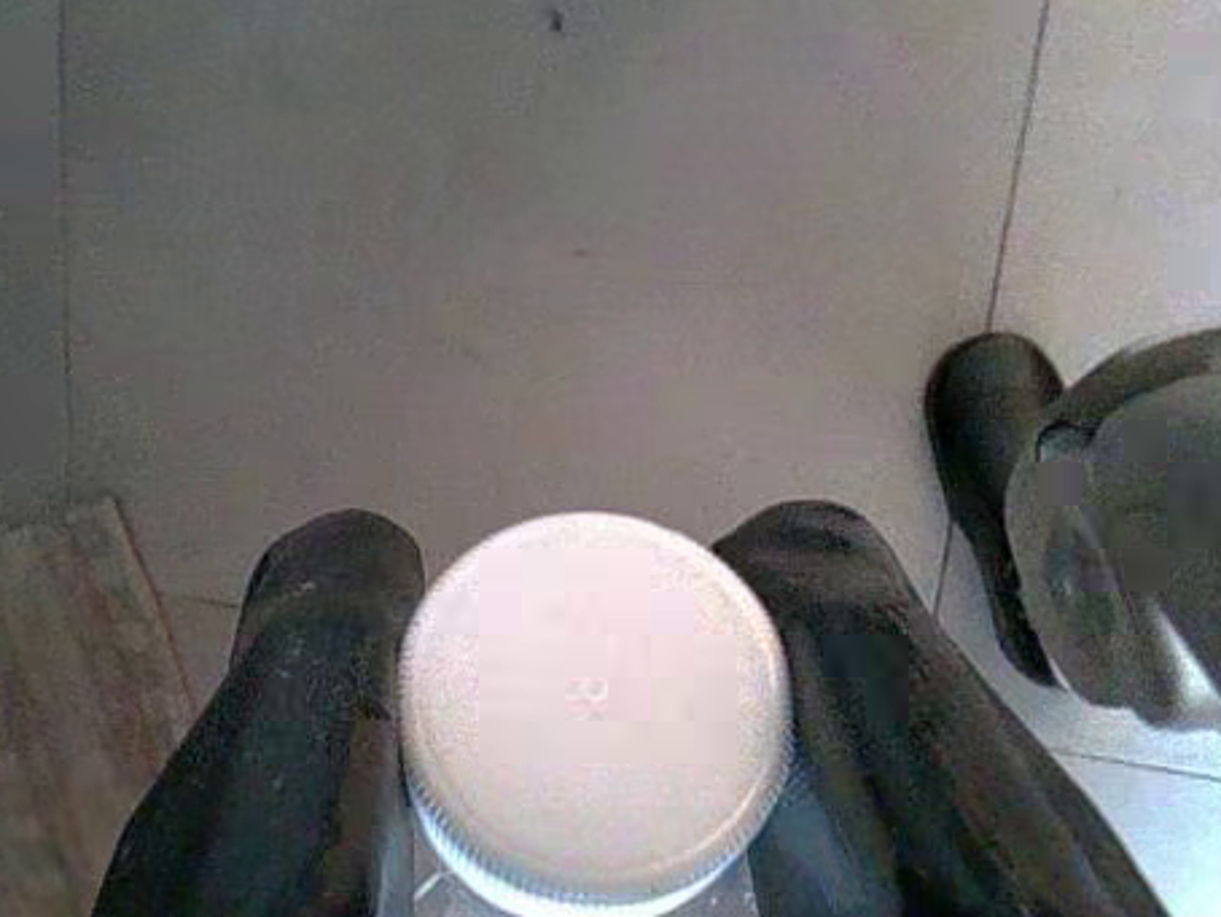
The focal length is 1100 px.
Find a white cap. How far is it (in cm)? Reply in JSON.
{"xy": [595, 679], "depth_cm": 7.5}
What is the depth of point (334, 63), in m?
0.713
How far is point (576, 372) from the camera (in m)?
0.701
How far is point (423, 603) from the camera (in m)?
0.078
